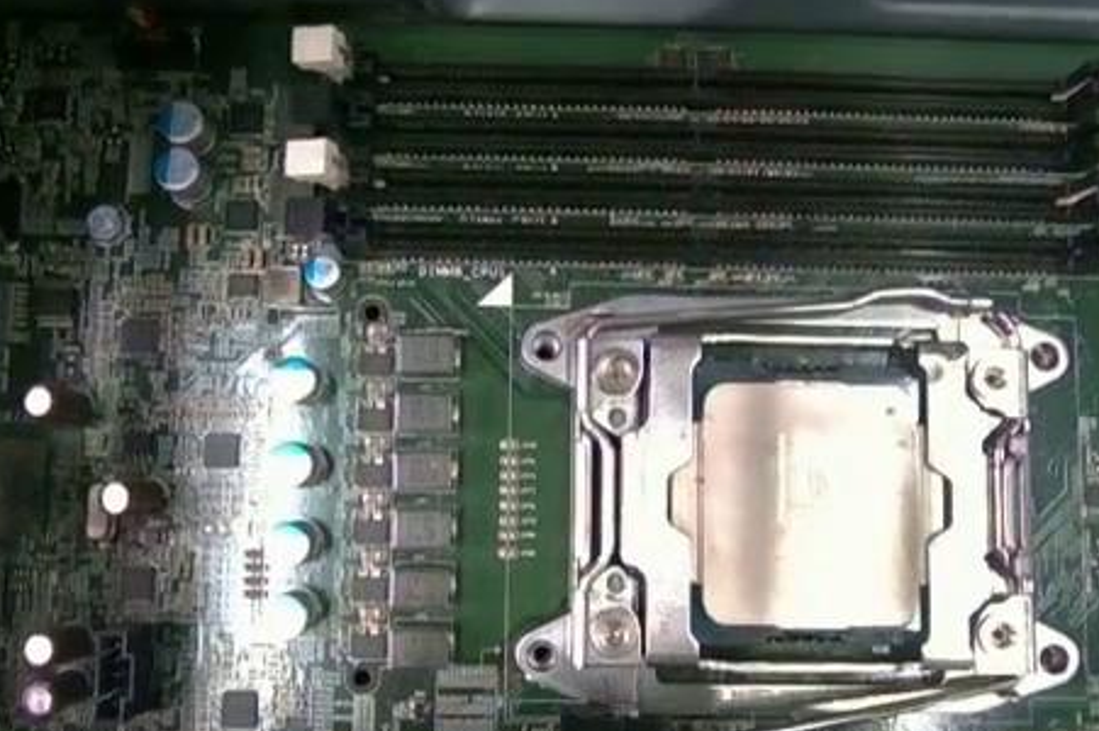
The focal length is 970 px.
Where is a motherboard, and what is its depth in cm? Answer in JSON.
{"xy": [427, 388], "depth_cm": 18.0}
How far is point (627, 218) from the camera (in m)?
0.184
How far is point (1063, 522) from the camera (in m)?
0.181
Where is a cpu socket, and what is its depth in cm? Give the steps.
Location: (800, 498)
Edge pixels: (573, 506), (1026, 498)
Size in pixels = sqrt((1026 - 573)^2 + (506 - 498)^2) = 453 px
Physical size ≈ 8.3 cm
Depth = focal length * physical size / size in pixels = 970 * 8.3 / 453 = 17.8 cm
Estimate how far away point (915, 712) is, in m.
0.175
